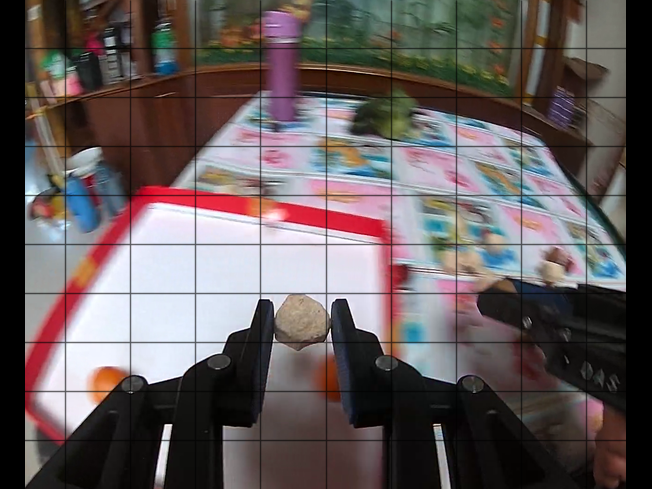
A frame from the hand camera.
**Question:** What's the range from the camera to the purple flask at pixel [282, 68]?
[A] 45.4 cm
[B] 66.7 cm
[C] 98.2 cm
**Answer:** [A] 45.4 cm

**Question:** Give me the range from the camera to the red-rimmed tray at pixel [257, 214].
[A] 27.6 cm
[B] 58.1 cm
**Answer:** [A] 27.6 cm

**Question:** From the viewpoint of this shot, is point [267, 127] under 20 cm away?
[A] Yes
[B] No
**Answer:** [B] No

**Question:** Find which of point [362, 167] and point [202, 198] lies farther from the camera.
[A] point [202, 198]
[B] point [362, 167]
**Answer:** [B] point [362, 167]

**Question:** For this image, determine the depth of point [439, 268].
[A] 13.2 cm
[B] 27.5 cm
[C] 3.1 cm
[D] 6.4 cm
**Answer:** [B] 27.5 cm

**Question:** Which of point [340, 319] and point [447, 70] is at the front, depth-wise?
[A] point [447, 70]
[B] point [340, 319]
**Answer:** [B] point [340, 319]

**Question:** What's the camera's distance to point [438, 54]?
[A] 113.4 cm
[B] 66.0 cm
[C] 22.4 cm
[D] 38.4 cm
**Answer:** [A] 113.4 cm

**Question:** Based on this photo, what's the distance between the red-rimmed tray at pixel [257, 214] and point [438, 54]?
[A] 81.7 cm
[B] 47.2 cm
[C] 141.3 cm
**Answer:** [C] 141.3 cm

